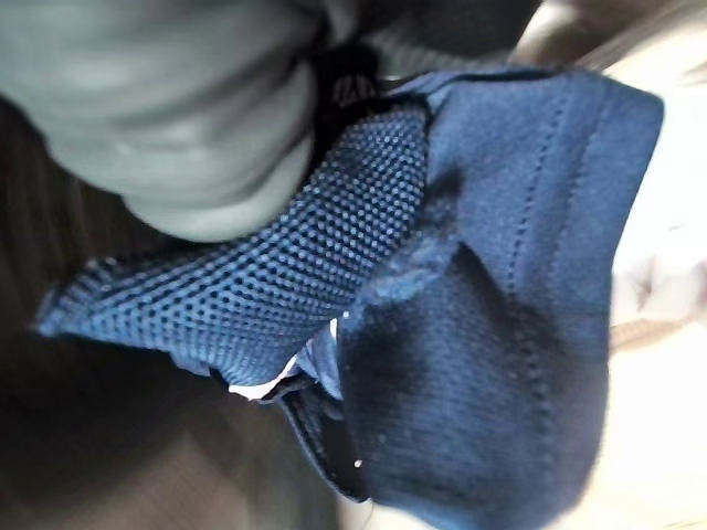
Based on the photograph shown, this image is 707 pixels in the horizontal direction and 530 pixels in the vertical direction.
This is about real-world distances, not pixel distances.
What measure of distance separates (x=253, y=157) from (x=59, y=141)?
27mm

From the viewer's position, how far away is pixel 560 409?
0.235 ft

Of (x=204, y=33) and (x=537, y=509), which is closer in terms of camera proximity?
(x=204, y=33)

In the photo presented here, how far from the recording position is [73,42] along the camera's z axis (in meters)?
0.04

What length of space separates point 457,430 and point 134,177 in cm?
7.2

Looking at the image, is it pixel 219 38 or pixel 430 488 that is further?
pixel 430 488

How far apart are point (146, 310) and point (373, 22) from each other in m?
0.07

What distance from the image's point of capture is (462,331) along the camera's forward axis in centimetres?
6.9

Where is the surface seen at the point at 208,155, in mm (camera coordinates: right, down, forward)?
(-18, -18, 50)

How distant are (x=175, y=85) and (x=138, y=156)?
1.3 cm

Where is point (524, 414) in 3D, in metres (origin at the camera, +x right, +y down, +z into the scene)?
(0.037, 0.026, 0.070)

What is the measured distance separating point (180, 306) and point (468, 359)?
0.05 metres

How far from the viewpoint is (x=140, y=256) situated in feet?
0.19

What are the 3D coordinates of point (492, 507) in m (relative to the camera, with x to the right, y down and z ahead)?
(0.030, 0.043, 0.067)

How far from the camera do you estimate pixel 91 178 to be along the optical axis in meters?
0.06

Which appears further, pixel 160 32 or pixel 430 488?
pixel 430 488

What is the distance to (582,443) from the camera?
0.237 feet

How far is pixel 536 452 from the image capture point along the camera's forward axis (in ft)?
0.23

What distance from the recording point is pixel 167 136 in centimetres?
4.7

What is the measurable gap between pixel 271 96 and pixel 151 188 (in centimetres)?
2.3

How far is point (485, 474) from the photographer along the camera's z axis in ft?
0.22
